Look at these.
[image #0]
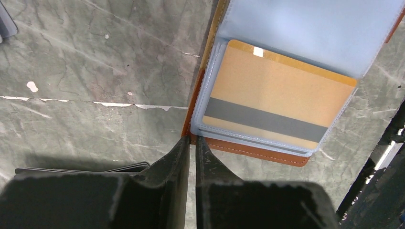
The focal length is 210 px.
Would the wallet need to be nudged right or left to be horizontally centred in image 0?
left

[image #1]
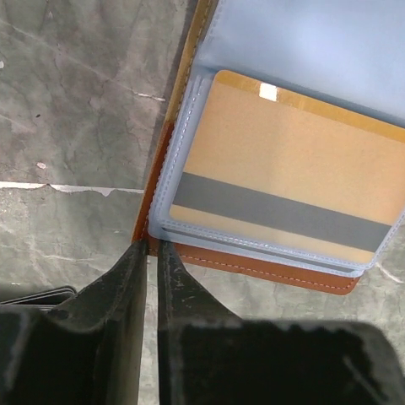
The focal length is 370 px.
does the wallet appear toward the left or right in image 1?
right

